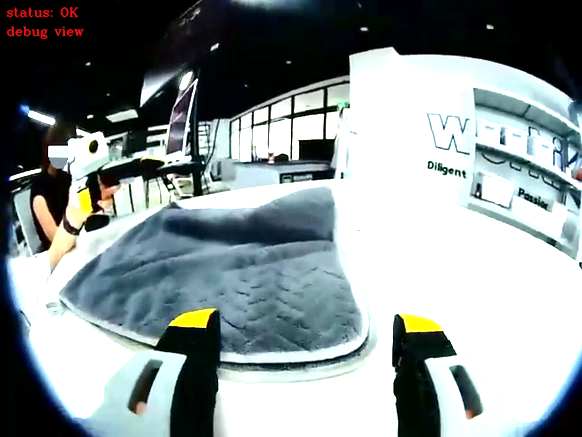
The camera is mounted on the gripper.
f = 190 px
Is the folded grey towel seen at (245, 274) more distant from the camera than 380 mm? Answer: no
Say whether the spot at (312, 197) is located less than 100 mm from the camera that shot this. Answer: no
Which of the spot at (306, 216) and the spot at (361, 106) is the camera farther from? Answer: That's the spot at (361, 106).
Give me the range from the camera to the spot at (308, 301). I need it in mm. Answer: Its depth is about 149 mm.
